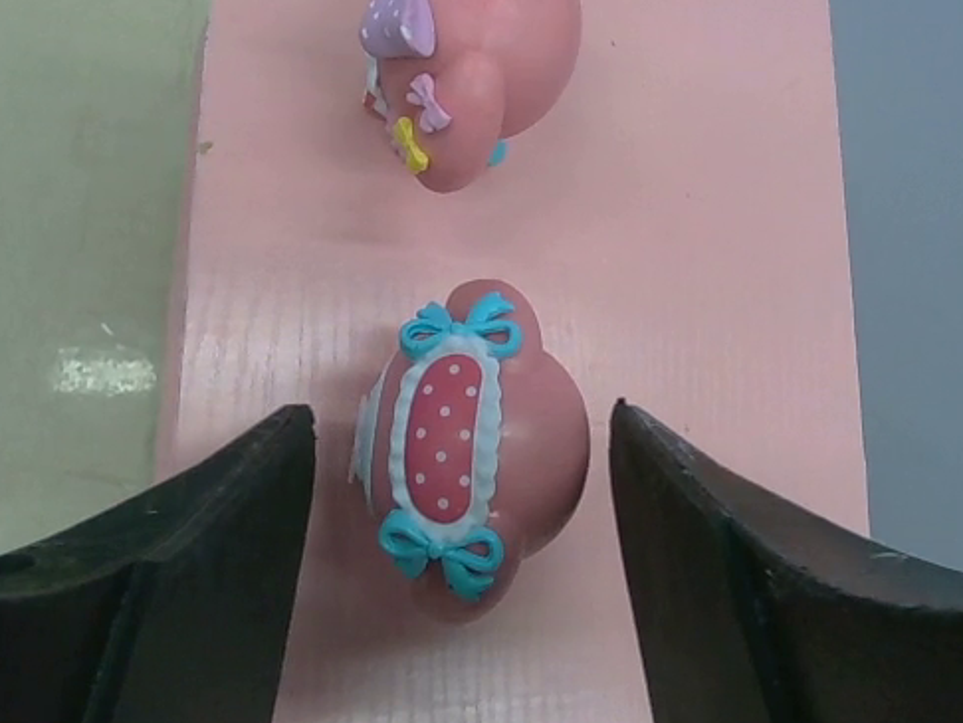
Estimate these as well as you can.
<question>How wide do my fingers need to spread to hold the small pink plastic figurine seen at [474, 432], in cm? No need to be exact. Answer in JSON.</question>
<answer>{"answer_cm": 4}</answer>
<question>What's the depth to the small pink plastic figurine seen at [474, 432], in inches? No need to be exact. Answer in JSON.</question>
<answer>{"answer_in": 5}</answer>
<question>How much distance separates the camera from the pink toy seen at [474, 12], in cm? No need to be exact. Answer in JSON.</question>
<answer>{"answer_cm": 13}</answer>
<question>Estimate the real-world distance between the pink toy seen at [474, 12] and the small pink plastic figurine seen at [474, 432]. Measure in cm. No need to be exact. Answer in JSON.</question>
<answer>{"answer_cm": 7}</answer>
